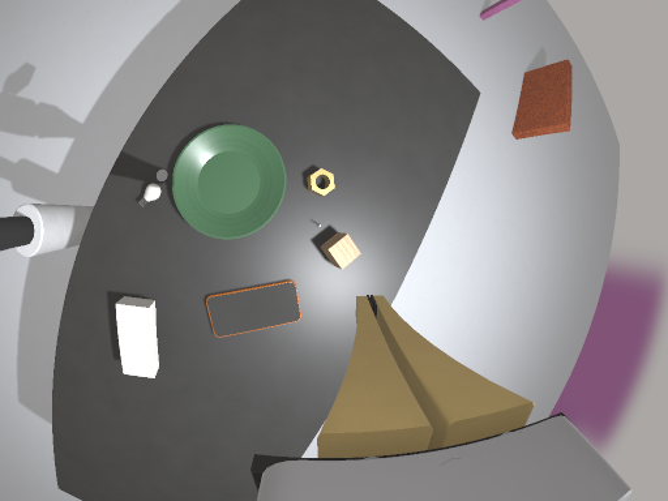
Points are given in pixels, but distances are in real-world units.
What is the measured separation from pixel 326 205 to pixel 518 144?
1.913 metres

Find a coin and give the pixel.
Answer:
[162, 175]

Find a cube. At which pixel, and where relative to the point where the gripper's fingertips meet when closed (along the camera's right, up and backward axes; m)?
(341,249), offset (-0.011, 0.036, -0.261)

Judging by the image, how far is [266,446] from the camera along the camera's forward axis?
1.558 ft

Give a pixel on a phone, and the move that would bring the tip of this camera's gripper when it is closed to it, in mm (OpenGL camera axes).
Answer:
[253,308], offset (-151, -59, -255)

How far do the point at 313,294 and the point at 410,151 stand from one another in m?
0.326

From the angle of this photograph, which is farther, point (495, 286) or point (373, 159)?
point (495, 286)

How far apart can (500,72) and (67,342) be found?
2.545m

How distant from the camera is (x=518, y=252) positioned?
5.643 ft

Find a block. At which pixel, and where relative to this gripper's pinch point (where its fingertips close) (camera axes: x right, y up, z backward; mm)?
(137, 337), offset (-317, -95, -158)

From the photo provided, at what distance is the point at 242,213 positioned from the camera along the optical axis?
40.9cm

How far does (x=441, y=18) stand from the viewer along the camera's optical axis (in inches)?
50.45

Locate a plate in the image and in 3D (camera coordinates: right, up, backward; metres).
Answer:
(228,182), at (-0.160, 0.104, -0.398)

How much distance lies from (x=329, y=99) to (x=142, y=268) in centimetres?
41.8

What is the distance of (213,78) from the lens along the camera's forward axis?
1.200 feet

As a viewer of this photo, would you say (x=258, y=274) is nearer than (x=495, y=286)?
Yes

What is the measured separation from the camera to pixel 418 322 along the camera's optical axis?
56.21 inches

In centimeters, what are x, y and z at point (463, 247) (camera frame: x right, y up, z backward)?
(74.5, 1.9, -148.8)

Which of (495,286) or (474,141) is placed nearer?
(474,141)

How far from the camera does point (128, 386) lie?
0.366 m

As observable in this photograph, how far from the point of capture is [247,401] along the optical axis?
450mm

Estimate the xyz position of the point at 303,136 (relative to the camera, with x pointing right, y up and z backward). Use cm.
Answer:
(-5.1, 18.8, -43.4)

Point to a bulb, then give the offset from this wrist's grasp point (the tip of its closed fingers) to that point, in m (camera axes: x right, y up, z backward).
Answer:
[150,195], offset (-0.287, 0.115, -0.163)
